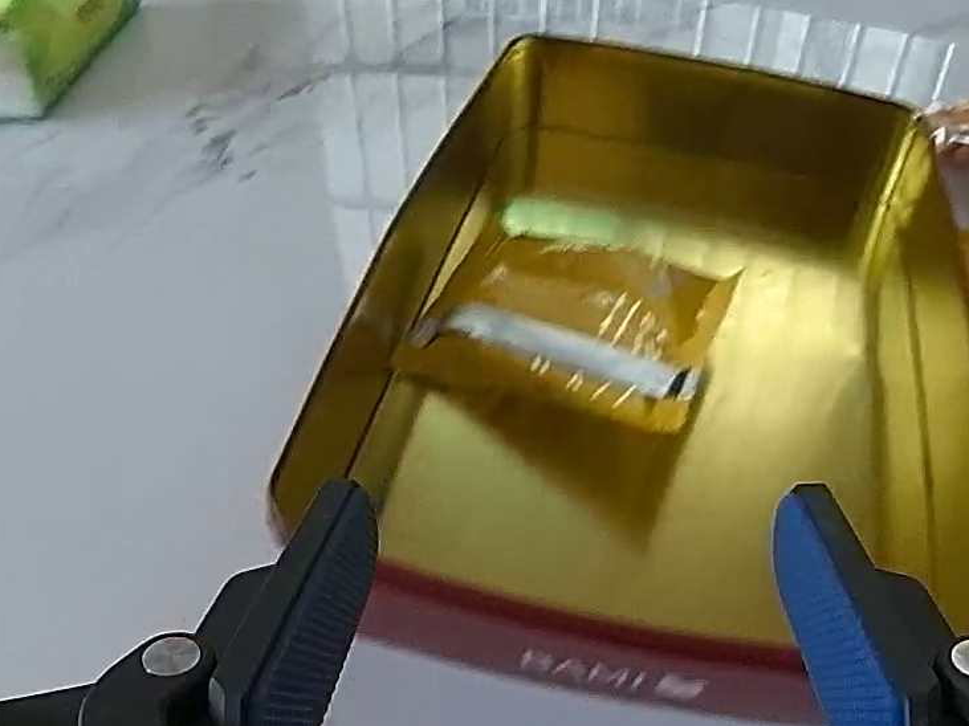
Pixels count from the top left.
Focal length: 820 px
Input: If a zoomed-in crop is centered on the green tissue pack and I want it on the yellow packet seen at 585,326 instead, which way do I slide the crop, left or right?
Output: Right
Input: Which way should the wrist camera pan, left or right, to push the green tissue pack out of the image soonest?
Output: Right
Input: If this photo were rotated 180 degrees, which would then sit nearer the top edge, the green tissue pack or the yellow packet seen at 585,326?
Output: The yellow packet
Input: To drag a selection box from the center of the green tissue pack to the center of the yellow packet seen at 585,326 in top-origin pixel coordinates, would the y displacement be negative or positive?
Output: Positive
